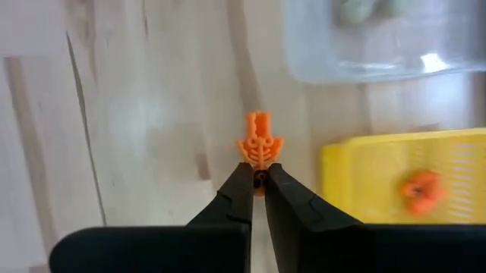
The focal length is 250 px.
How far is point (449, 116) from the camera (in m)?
0.228
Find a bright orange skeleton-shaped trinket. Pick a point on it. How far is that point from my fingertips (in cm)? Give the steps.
Where the fingertips would meet: at (264, 177), depth ~ 10.9 cm
Bright orange skeleton-shaped trinket: at (259, 146), depth ~ 10.6 cm
Forward = object depth - fingertip depth = 10.6 - 10.9 = -0.3 cm
Right of the fingertips ~ -0.3 cm
Down from the fingertips ~ -1.4 cm
Total distance = sqrt(forward**2 + right**2 + down**2) = sqrt((-0.3)**2 + (-0.3)**2 + (-1.4)**2) = 1.5 cm
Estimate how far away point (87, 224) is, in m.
0.188
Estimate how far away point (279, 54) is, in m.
0.200
